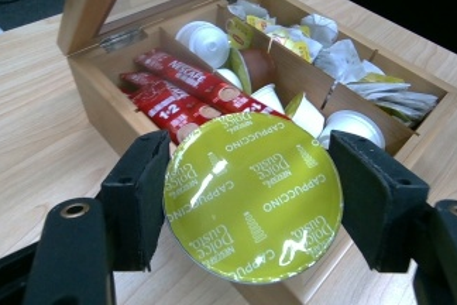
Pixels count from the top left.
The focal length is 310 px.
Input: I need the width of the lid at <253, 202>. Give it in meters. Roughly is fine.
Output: 0.05 m
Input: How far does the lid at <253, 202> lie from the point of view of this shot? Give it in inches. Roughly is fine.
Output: 3 in
